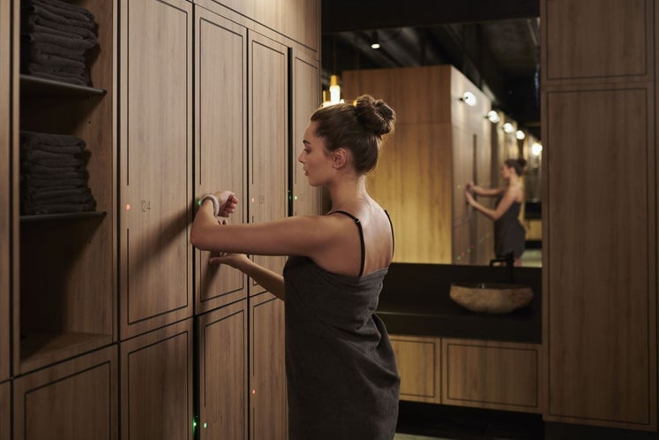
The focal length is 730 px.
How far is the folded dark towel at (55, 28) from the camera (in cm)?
220.1
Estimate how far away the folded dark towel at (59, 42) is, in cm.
221.7
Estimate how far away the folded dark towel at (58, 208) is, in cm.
219.7
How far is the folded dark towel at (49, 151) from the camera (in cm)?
222.5
